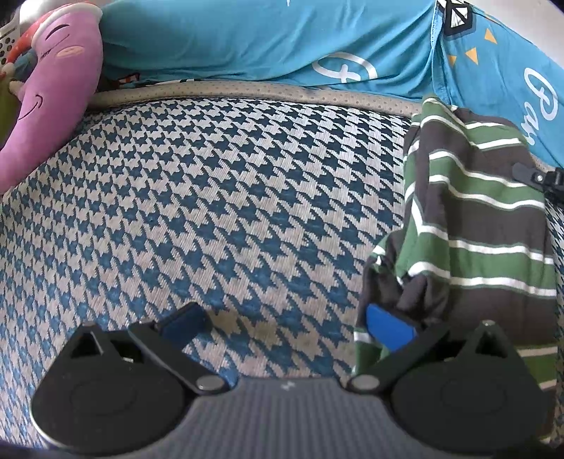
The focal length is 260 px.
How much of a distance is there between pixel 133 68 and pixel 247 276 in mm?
371

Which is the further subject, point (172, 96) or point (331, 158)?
point (172, 96)

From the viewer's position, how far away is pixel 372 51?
9.06 inches

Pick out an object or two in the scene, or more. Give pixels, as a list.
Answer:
- pink plush toy (53, 88)

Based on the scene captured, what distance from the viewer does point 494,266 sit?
14.0cm

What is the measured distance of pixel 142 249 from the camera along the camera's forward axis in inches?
6.63

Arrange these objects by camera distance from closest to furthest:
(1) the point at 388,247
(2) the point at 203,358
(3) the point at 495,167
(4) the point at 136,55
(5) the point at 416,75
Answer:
1. (2) the point at 203,358
2. (1) the point at 388,247
3. (3) the point at 495,167
4. (5) the point at 416,75
5. (4) the point at 136,55

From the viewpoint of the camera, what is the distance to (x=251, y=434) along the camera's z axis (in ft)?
0.14

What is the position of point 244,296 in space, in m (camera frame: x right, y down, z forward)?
(-0.026, 0.030, 0.155)

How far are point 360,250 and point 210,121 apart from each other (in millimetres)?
194

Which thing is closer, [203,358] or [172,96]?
[203,358]

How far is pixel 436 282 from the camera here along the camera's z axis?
0.13 m

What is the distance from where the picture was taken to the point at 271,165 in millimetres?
206

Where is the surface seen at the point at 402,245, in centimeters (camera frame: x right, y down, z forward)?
(7.0, 0.0, 15.1)

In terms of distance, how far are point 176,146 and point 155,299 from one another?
146 millimetres

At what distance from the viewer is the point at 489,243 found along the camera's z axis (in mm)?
151

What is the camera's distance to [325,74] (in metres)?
0.26

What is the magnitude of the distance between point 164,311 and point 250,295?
56 mm
